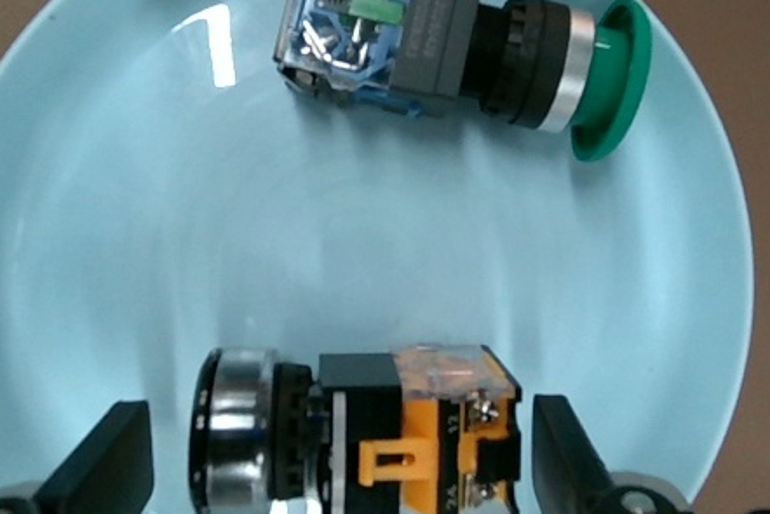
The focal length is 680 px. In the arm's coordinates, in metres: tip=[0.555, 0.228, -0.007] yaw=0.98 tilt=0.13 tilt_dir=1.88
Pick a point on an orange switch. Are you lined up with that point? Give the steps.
Orange switch: at (357, 441)
Going straight down, the gripper lands at: (344, 414)
Gap right in the image ~ 0.002 m
Gap up in the image ~ 0.006 m, after correcting for the viewing angle (in raw pixels, the point is below the landing spot)
Image right, in the arm's axes = (cos(yaw), sin(yaw)) = (cos(0.98), sin(0.98)) = (0.557, 0.830)
Image up, in the arm's axes = (-sin(yaw), cos(yaw)) = (-0.830, 0.557)
Move = gap right * image right + gap up * image up = 0.002 * (0.557, 0.830) + 0.006 * (-0.830, 0.557) = (-0.004, 0.005) m
New position = tip + move = (0.555, 0.228) + (-0.004, 0.005) = (0.551, 0.233) m
Length of the move = sqrt((-0.004)**2 + 0.005**2) = 0.006 m
Lined up (within 0.02 m)? 0.006 < 0.02, so yes
